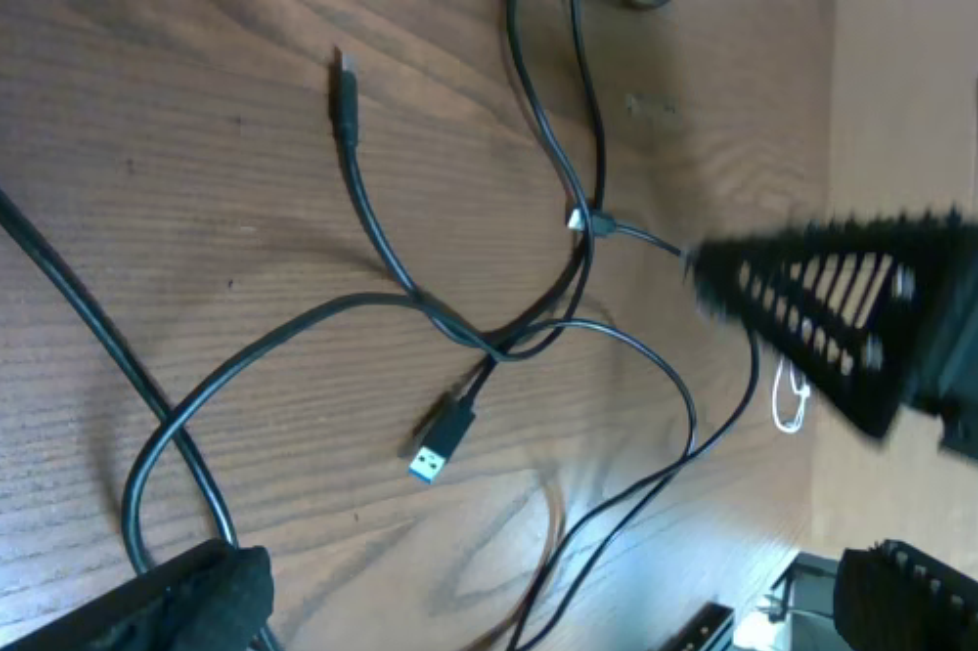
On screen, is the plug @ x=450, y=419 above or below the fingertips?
Above.
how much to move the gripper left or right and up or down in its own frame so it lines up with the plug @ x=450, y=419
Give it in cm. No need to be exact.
5 to the left and 8 down
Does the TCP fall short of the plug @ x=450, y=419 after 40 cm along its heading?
No.
